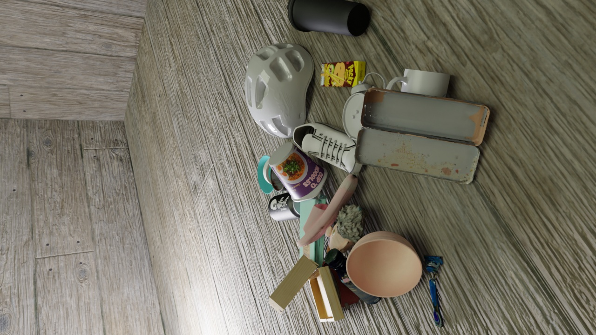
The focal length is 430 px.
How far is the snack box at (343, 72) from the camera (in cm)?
105.6
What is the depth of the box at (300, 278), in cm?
106.8
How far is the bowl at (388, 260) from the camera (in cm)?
89.7
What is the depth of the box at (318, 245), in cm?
112.8
